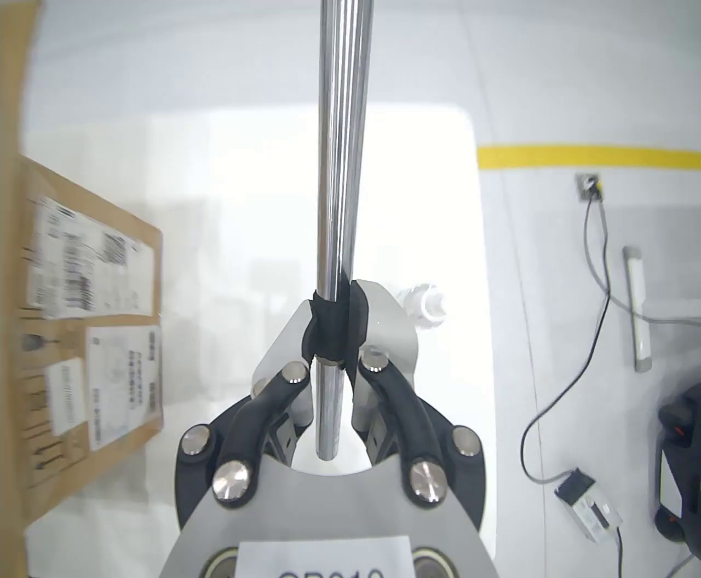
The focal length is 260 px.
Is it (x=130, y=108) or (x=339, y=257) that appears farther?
(x=130, y=108)

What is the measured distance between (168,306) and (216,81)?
1.040 m

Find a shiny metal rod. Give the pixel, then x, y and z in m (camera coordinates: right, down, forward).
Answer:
[339,165], at (-0.002, -0.041, 0.087)

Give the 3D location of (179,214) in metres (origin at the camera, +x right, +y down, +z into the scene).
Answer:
(-0.194, -0.087, 0.303)

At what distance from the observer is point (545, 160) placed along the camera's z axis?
1.029 meters

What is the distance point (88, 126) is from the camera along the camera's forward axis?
0.989 ft

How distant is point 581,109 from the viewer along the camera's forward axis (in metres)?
1.063

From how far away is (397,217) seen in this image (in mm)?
322

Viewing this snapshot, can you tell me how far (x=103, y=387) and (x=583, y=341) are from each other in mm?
1326

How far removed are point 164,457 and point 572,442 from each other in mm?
1251

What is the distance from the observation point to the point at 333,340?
123 mm

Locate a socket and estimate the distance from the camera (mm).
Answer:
(589, 183), 1033 mm

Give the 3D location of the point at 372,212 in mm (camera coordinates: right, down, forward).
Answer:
(32, -91, 320)

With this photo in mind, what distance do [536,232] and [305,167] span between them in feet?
3.378

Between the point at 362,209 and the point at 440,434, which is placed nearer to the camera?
the point at 440,434

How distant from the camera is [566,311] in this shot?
0.963 meters

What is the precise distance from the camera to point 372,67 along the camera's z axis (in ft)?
3.272

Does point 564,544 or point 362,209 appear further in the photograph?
point 564,544

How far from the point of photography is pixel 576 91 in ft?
3.507
